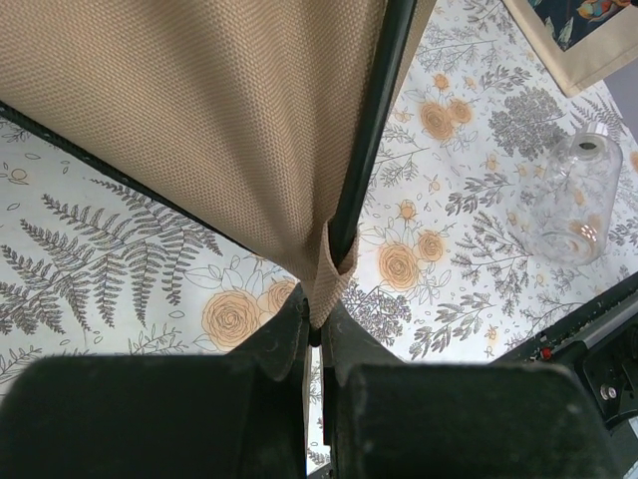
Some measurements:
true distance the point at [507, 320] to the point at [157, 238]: 0.314 m.
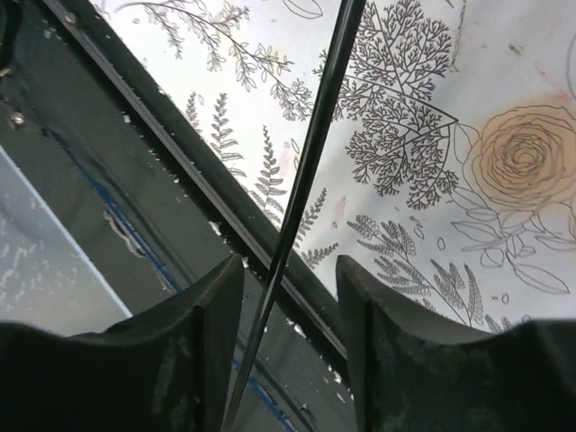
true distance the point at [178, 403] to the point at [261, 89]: 0.142 m.
